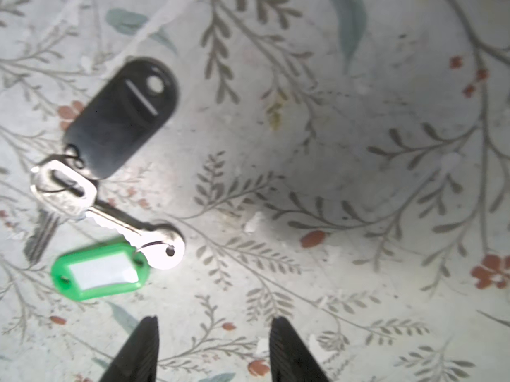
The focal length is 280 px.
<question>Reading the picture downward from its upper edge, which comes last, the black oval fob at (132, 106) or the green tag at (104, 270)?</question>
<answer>the green tag</answer>
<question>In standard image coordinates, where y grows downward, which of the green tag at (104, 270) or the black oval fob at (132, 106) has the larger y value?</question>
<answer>the green tag</answer>
